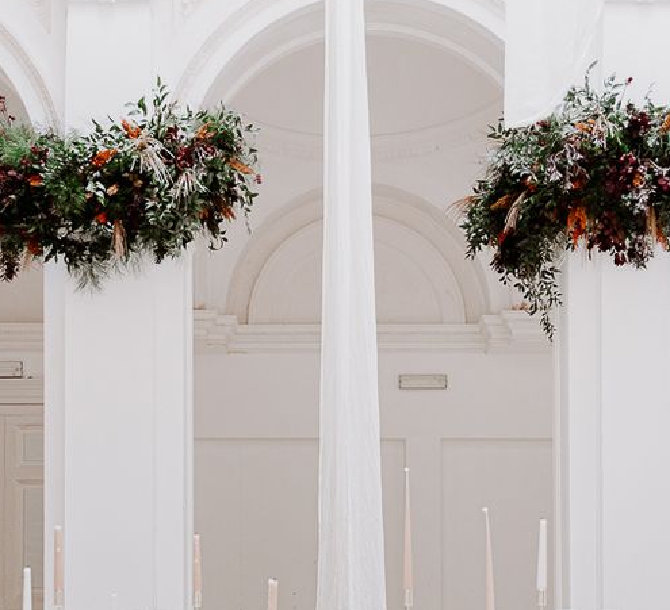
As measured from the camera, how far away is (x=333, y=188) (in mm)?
4243

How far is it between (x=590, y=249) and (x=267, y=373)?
13.0 feet

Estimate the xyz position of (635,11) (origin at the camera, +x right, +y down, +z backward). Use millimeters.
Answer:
(1350, -1319, -7159)

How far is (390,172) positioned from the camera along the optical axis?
10.5 metres

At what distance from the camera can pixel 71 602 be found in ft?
23.3

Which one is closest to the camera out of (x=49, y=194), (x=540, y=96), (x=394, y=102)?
(x=540, y=96)

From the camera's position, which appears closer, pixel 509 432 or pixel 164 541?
pixel 164 541

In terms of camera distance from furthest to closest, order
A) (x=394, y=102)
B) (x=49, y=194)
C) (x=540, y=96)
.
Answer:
1. (x=394, y=102)
2. (x=49, y=194)
3. (x=540, y=96)

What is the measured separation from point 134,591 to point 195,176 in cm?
184

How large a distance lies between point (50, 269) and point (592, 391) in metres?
2.47

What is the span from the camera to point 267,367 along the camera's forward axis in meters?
10.6

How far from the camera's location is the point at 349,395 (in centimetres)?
423

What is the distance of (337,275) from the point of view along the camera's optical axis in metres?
4.23

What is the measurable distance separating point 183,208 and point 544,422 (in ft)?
14.1

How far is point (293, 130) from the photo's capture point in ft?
34.1

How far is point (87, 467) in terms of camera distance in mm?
7124

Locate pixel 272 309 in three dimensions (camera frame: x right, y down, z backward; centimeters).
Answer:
(-41, 3, -1069)

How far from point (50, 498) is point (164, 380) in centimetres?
73

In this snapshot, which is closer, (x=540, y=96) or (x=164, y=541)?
(x=540, y=96)

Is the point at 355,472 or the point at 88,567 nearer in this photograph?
the point at 355,472

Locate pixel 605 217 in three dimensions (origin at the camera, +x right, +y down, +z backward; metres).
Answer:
(1.14, -0.37, -6.74)

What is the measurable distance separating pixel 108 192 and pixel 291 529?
427 cm

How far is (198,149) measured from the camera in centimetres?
686
